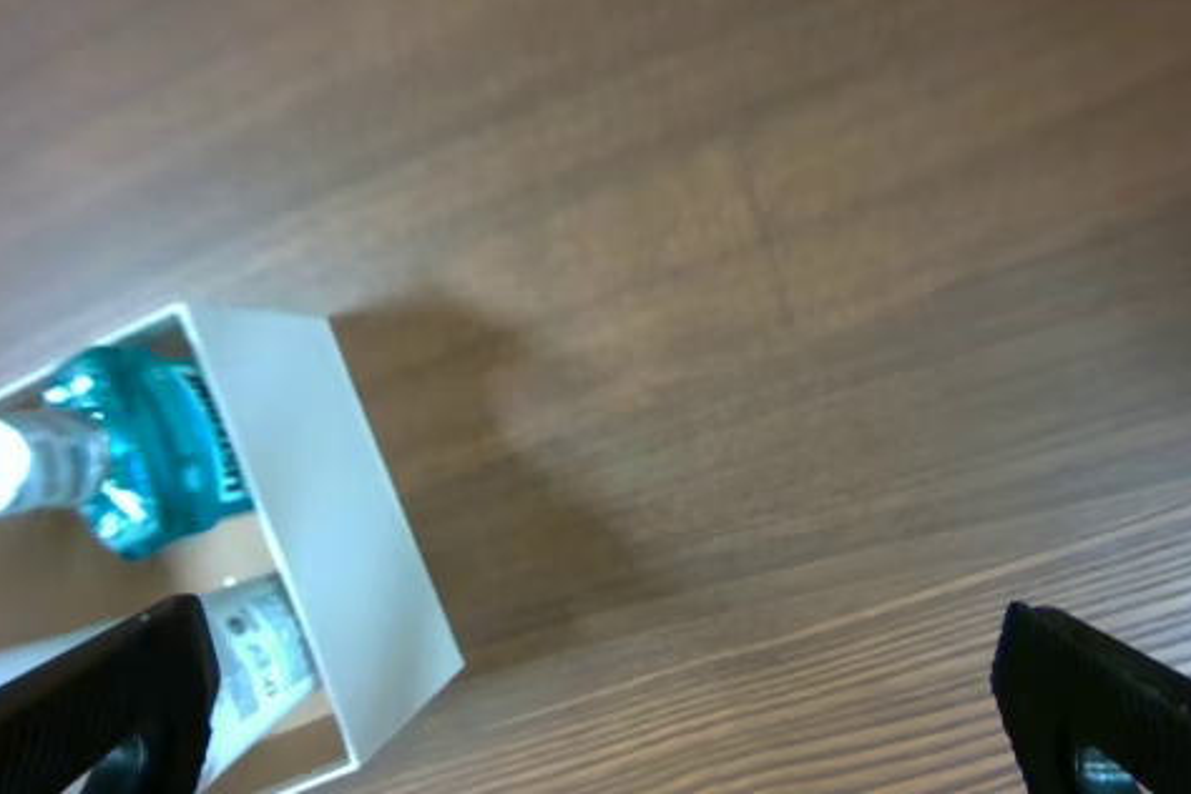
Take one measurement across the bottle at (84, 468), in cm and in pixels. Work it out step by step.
Real span ~ 6.4 cm
Edge pixels: (48, 388), (125, 557)
Apparent span = sqrt((125 - 48)**2 + (557 - 388)**2) = 186 px
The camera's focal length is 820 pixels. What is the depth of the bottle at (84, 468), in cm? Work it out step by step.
Distance from the camera = focal length * real span / apparent span = 820 * 6.4 / 186 = 28.2 cm
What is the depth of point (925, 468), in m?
0.35
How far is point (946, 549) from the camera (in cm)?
35.2
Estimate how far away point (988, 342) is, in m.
0.35
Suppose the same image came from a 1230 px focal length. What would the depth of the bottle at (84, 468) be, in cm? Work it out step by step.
Distance from the camera = focal length * real span / apparent span = 1230 * 6.4 / 186 = 42.3 cm
